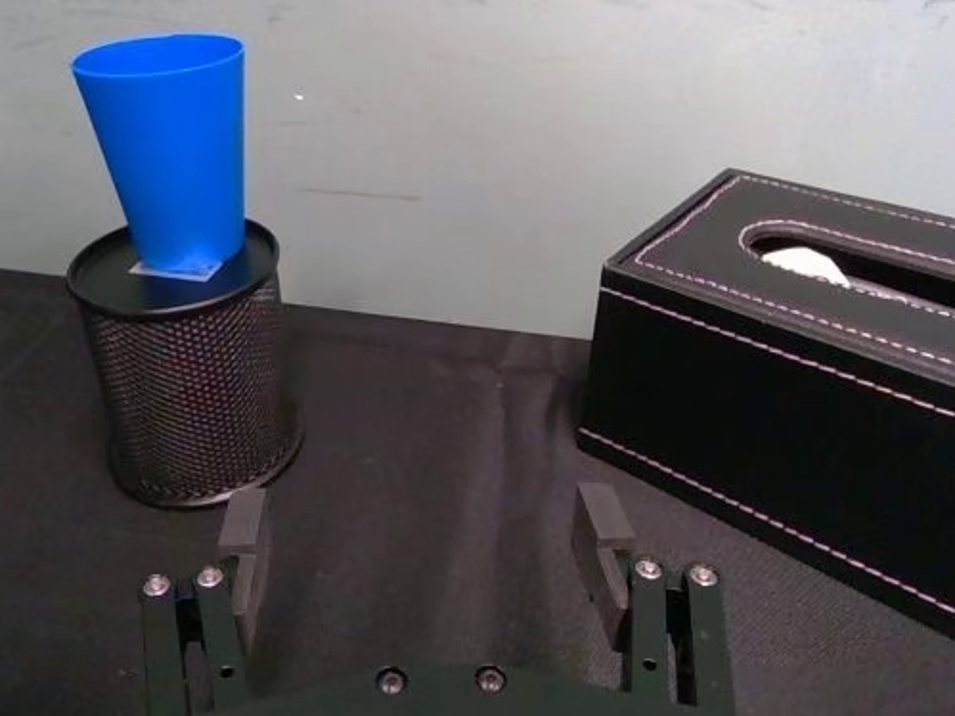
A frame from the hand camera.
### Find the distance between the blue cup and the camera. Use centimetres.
25.4cm

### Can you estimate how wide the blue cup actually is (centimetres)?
5.0cm

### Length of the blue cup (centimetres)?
9.3cm

